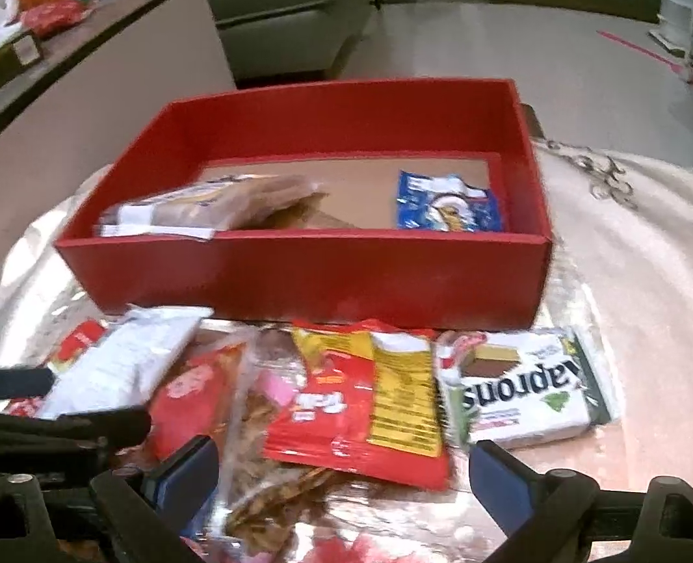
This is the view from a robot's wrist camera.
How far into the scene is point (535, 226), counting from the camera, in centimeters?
23.0 centimeters from the camera.
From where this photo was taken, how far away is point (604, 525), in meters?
It's about 0.075 meters away.
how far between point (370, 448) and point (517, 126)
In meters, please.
approx 0.220 meters
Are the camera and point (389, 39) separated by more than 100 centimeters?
yes
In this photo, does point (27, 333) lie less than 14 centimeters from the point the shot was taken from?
no
